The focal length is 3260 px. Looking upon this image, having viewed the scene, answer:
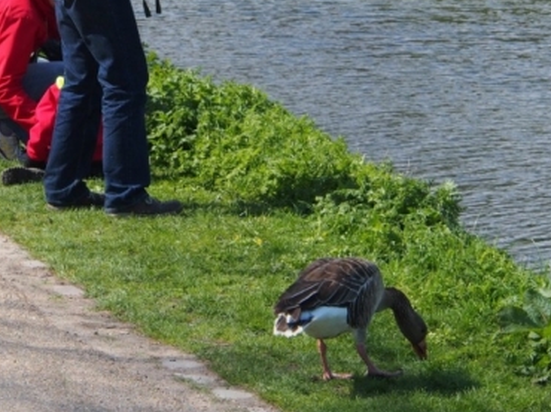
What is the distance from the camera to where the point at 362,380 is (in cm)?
1118

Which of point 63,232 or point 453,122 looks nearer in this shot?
point 63,232

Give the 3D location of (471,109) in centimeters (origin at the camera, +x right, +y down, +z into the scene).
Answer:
(175, -86, 2908)

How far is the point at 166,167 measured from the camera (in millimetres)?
17897

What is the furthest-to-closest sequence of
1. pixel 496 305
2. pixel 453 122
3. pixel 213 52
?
pixel 213 52, pixel 453 122, pixel 496 305

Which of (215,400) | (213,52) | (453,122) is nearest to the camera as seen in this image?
(215,400)

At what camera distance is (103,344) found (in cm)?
1163

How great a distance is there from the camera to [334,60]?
107 ft

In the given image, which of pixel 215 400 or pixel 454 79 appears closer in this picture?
pixel 215 400

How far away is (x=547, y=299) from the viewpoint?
42.1ft

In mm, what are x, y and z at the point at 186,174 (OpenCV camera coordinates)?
(-479, -169, 17605)

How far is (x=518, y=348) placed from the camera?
1244 cm

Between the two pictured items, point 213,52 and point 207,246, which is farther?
point 213,52

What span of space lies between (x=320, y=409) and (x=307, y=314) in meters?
0.33

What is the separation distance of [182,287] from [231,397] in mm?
2284

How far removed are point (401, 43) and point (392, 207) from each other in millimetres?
17508

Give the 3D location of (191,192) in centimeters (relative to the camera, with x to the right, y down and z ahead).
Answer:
(-43, -7, 1662)

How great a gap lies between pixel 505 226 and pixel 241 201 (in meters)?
6.74

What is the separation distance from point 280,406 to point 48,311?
1848mm

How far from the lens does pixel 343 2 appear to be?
38487 millimetres

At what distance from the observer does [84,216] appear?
48.6ft

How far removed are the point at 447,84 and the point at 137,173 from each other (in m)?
16.3

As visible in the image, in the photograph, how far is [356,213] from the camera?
53.0 ft
